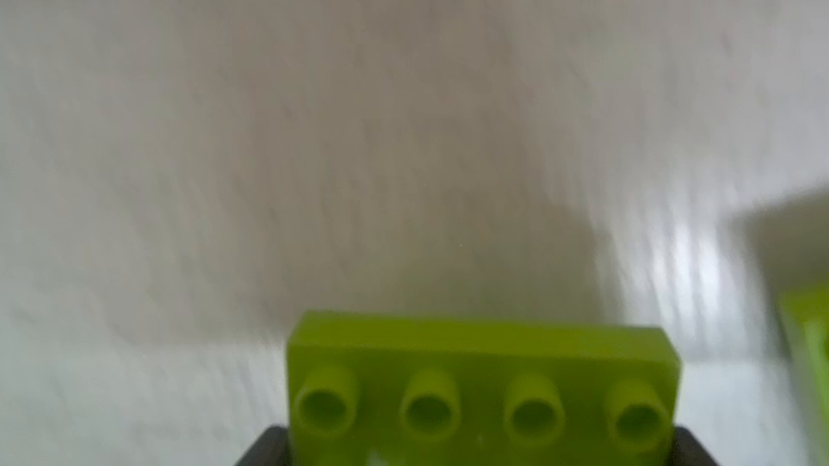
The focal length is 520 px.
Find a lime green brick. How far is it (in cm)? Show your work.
Location: (445, 418)
Endpoints: (290, 417), (671, 435)
Span in pixels = √((671 − 290)² + (435 − 417)²) = 381 px
Physical span ≈ 6.0 cm
Distance from the camera = focal length × physical span / span in pixels = 520 × 6.0 / 381 = 8.2 cm
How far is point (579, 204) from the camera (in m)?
0.10
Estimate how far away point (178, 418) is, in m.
0.12
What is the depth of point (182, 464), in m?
0.13
